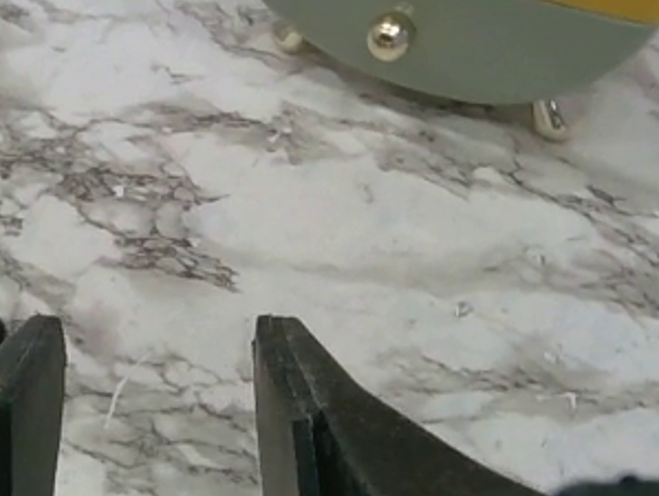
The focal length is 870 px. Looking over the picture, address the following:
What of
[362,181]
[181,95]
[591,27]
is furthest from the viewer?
[181,95]

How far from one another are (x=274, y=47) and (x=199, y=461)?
0.25m

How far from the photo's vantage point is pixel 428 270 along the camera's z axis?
16.19 inches

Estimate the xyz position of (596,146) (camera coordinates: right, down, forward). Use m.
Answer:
(0.130, -0.050, 0.449)

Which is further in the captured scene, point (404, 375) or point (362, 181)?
point (362, 181)

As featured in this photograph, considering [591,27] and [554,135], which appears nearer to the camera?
[591,27]

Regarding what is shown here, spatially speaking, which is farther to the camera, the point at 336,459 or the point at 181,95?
the point at 181,95

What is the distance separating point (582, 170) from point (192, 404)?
0.22m

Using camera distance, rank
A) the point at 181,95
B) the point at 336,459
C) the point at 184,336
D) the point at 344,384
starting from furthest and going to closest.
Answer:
the point at 181,95 > the point at 184,336 > the point at 344,384 > the point at 336,459

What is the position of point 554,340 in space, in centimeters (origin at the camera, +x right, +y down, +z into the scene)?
(9.4, 3.9, 38.8)

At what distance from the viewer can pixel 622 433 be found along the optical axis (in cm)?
36.3

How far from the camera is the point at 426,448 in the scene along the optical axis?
0.09 m

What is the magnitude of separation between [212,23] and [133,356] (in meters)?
0.23

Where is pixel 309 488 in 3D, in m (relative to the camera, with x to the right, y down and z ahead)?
(-0.002, 0.024, 0.089)

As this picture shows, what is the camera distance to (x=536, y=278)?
0.41 meters

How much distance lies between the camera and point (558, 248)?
0.41 m

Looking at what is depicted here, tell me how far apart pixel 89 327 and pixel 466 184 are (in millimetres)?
196

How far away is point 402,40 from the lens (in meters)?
0.41

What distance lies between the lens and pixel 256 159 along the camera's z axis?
0.46 metres

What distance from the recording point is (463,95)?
43.6 cm

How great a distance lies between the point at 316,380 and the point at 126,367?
293 millimetres

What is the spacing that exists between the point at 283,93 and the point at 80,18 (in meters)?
0.15

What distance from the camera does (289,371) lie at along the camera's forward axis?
11.4cm
